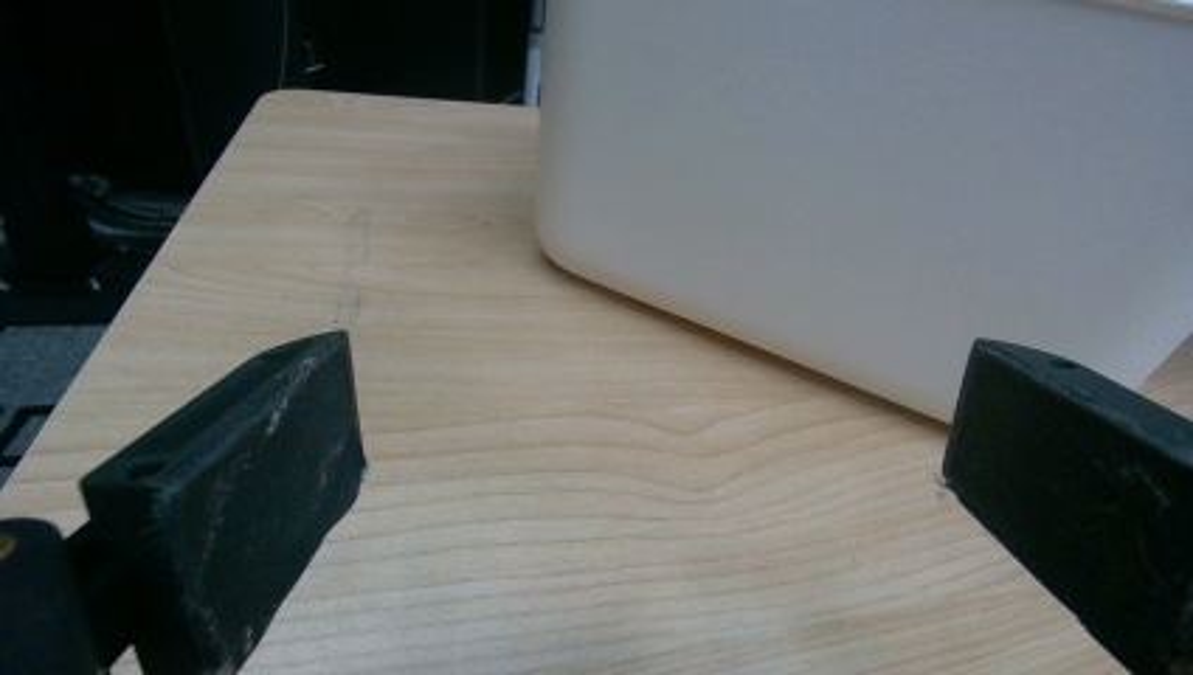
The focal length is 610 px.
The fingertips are 8 cm off the table.
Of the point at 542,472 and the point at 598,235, the point at 598,235 is higher.
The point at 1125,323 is 7 cm above the table.
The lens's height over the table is 15 cm.
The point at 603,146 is 7 cm above the table.
